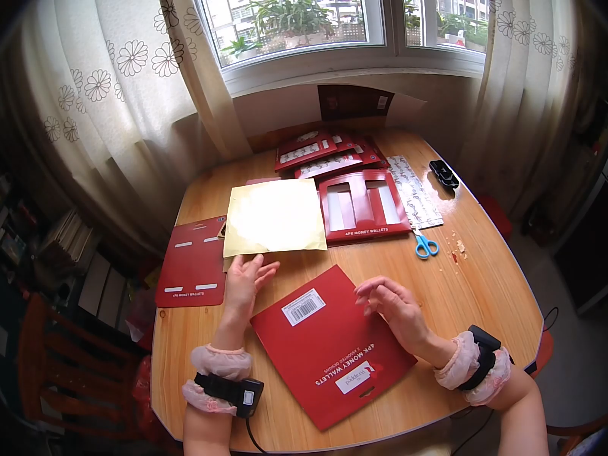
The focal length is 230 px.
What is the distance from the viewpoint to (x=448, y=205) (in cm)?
50.6

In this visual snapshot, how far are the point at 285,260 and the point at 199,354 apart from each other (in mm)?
260

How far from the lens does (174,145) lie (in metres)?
0.68

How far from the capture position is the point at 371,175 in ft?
2.74

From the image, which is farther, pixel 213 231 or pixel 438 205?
pixel 213 231

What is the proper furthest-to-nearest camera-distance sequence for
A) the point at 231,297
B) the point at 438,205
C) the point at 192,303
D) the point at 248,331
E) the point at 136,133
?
the point at 136,133
the point at 438,205
the point at 192,303
the point at 248,331
the point at 231,297

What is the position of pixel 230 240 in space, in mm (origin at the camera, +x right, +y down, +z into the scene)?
(-153, 25, 470)

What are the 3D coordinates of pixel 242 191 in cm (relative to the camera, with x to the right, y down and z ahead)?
(-15.3, -8.9, 56.4)

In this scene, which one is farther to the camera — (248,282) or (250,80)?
(250,80)

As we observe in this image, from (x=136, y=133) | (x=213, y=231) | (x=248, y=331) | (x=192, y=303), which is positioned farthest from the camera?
(x=136, y=133)

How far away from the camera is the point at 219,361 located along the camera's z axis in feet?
0.95

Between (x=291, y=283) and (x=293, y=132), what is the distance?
1.738 feet

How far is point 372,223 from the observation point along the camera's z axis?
490 millimetres

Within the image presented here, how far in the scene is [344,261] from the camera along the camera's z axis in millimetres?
464

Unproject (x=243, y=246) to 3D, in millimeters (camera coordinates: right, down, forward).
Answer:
(-121, 37, 456)

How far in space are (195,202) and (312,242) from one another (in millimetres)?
426

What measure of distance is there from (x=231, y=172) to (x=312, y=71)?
0.44 m

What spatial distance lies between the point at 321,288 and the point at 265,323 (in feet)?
0.39

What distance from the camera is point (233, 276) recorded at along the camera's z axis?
379 millimetres

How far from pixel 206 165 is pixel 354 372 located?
2.654ft

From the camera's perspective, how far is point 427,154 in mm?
643

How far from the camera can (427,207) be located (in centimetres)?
51.1

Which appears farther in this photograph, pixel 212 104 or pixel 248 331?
pixel 212 104
